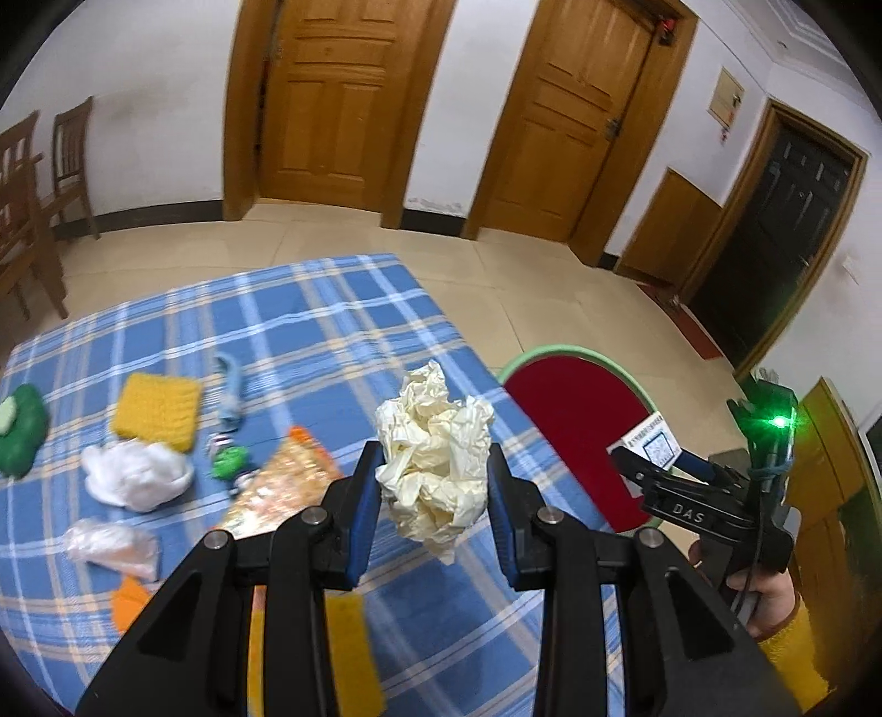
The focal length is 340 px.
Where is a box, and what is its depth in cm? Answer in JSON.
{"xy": [651, 447], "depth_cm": 23.9}
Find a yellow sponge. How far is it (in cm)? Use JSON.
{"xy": [157, 411], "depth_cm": 18.6}
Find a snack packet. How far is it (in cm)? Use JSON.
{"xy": [281, 491], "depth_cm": 17.6}
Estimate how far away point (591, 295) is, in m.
1.772
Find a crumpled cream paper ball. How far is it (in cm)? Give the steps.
Position in the image: (436, 458)
Edges: (385, 457), (485, 466)
Size in the image = √((485 − 385)² + (466 − 457)²) = 100 px
Physical size ≈ 3.2 cm
Distance from the camera = focal length × physical size ÷ size in the image = 340 × 3.2 ÷ 100 = 10.9 cm
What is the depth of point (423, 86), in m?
1.172
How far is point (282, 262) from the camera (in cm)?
131.2
